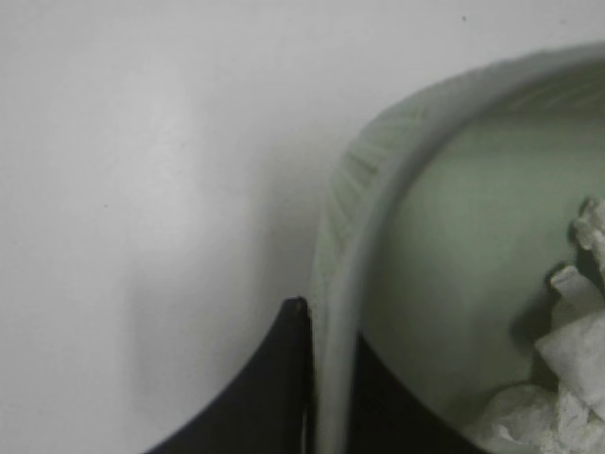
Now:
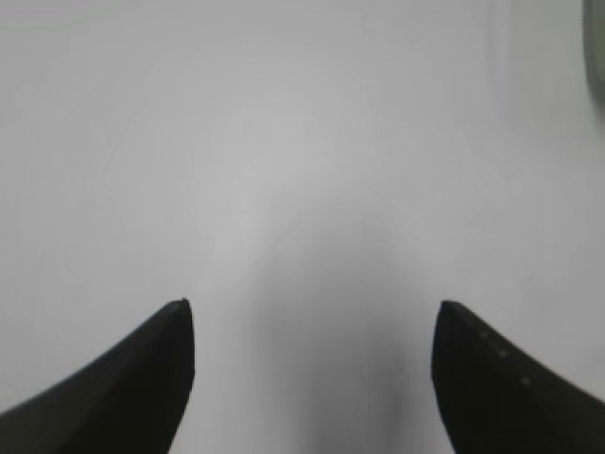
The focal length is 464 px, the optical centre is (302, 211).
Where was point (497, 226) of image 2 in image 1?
out of view
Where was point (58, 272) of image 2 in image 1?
out of view
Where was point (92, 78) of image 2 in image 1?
out of view
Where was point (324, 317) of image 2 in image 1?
out of view
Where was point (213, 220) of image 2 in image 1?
out of view
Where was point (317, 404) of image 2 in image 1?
out of view
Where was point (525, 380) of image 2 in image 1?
on the gripper
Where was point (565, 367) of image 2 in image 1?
out of view
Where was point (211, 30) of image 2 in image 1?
out of view
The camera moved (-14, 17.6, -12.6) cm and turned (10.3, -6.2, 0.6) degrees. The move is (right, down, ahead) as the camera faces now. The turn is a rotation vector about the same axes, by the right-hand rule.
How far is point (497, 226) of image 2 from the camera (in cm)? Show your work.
In image 1: out of view, so can't triangulate
Depth by eye ~ 30.6 cm
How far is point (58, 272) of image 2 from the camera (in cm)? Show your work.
In image 1: out of view, so can't triangulate
Depth by eye ~ 28.6 cm
